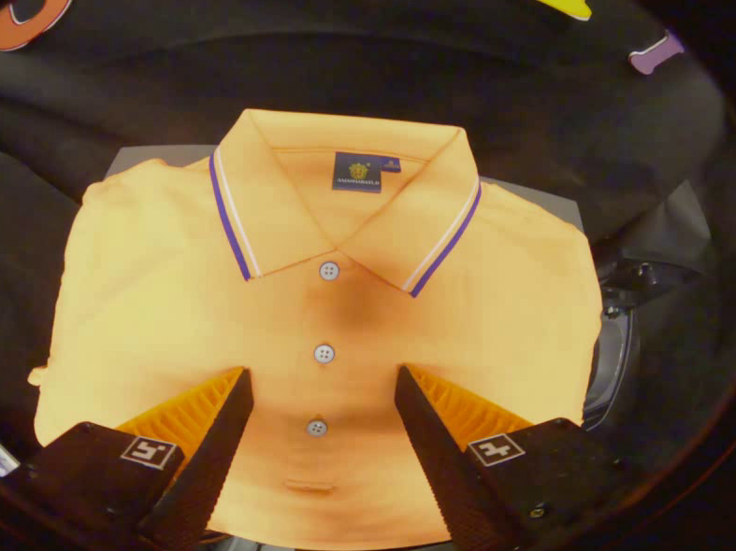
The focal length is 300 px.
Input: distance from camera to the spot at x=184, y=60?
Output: 28 centimeters
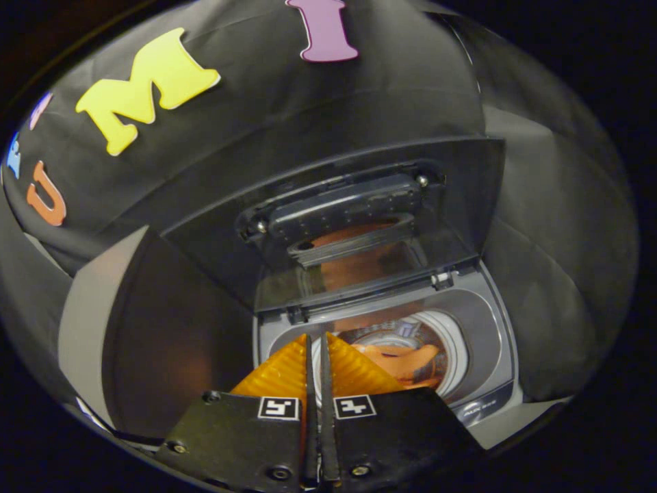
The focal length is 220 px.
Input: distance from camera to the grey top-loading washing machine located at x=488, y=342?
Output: 23 centimeters
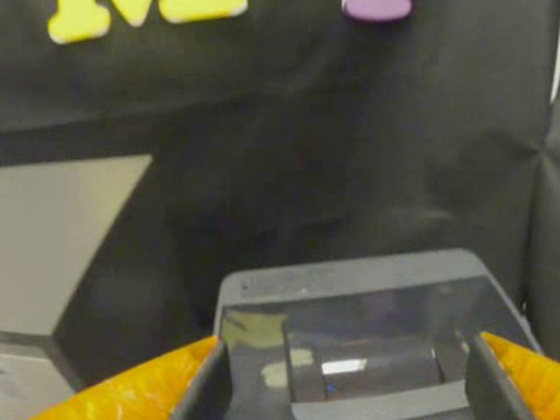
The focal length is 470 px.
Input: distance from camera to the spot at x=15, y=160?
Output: 71 centimeters
